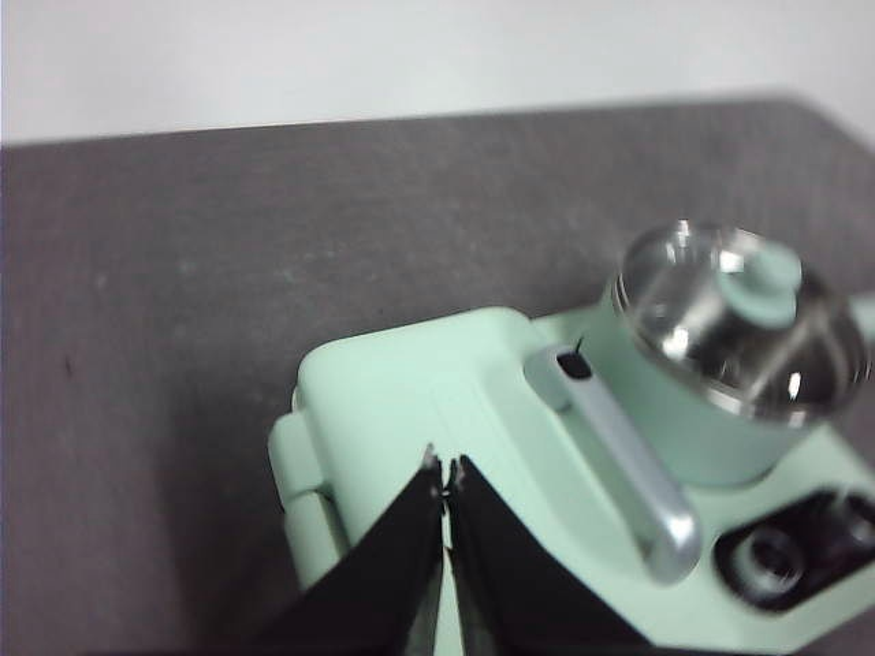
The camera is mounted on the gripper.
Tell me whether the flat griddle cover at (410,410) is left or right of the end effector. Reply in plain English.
Pretty sure it's left.
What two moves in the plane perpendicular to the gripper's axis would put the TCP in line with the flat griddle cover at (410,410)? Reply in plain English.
Move 2.2 centimetres to the left and 10.1 centimetres down.
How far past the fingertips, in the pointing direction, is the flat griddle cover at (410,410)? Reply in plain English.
21.0 centimetres in the pointing direction.
